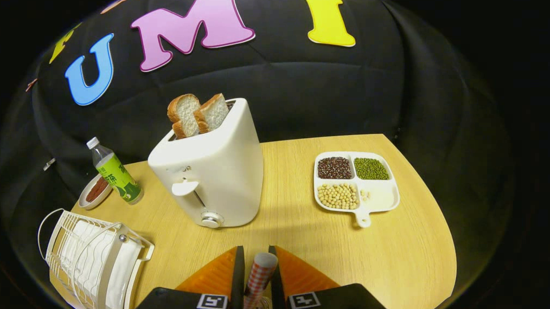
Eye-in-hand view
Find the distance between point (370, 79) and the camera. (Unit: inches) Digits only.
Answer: 19.5
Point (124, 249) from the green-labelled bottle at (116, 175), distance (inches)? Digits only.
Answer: 7.4
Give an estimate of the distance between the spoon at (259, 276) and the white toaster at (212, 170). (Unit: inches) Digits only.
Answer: 5.3
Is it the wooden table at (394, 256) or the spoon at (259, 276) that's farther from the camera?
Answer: wooden table
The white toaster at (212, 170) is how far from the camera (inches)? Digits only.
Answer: 7.3
